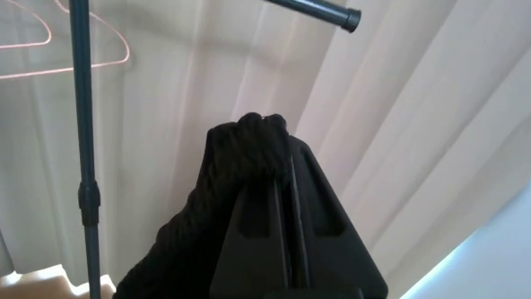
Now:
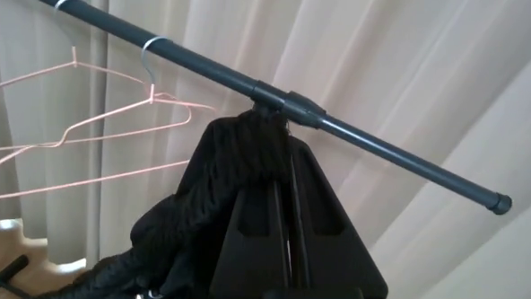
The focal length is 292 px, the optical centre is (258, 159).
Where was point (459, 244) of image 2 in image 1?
[361, 131]
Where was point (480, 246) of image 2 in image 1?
[378, 128]
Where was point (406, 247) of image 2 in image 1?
[317, 147]
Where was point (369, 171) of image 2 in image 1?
[264, 71]
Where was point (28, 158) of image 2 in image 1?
out of view
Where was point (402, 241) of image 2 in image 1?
[311, 141]
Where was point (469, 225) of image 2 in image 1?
[365, 109]
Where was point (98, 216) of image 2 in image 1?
out of view
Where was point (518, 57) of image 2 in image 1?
out of view
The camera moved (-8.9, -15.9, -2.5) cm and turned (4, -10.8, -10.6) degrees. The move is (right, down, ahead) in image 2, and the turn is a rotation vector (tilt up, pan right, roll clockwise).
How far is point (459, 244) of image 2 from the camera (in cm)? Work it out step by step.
Same point in image 1: (361, 131)
Lens distortion: small
Without the rotation = (361, 131) rotated by (-4, 10.8, 10.6) degrees = (429, 176)
Disparity in y = 176 − 244 = -68 px
Pixels from centre = 176 − 159 = 17 px
Depth = (focal length × move down − pixels from centre × move ahead) / disparity = (292 × (-15.9) − 17 × (-2.5)) / (-68) = (-4642.8 − (-42.5)) / (-68) = -4600.3 / (-68) = 67.7 cm
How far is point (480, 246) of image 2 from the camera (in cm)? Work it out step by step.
Same point in image 1: (378, 128)
Lens distortion: small
Without the rotation = (378, 128) rotated by (-4, 10.8, 10.6) degrees = (450, 177)
Disparity in y = 177 − 246 = -69 px
Pixels from centre = 177 − 159 = 18 px
Depth = (focal length × move down − pixels from centre × move ahead) / disparity = (292 × (-15.9) − 18 × (-2.5)) / (-69) = (-4642.8 − (-45)) / (-69) = -4597.8 / (-69) = 66.6 cm
